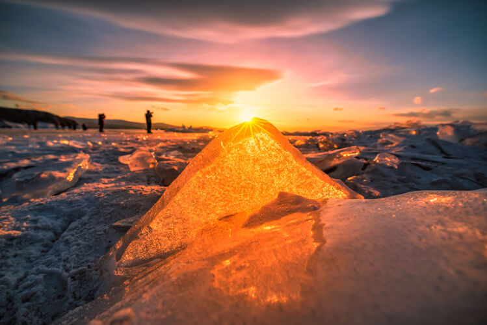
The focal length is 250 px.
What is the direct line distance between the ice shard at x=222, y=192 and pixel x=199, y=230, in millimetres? 106mm.
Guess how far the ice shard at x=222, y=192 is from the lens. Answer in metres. 0.627m.
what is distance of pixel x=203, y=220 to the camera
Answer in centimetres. 60.7cm.
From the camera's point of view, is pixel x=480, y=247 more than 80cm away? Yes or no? No.
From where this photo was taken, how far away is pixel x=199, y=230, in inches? 23.4in.
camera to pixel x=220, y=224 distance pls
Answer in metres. 0.600m.
